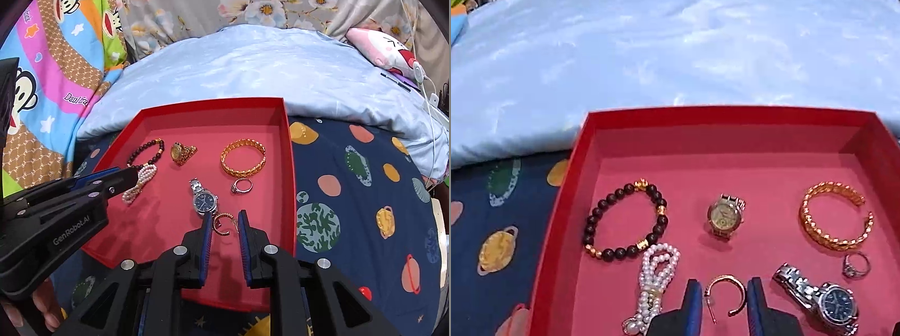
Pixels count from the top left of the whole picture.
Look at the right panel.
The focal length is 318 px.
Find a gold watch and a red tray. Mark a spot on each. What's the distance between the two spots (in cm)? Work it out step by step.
Gold watch: pixel (725, 216), depth ~ 20.1 cm
Red tray: pixel (723, 113), depth ~ 23.5 cm
Offset in the image plane ~ 7.7 cm
Depth offset = 23.5 - 20.1 = 3.4 cm
Total distance = sqrt(offset in the image plane**2 + depth offset**2) = sqrt(7.7**2 + 3.4**2) = 8.4 cm
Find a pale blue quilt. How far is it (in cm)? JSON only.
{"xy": [696, 40], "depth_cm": 33.7}
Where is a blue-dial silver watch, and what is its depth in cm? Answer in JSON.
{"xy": [826, 305], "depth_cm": 16.5}
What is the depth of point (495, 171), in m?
0.24
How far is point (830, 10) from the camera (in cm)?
51.9
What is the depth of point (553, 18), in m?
0.40
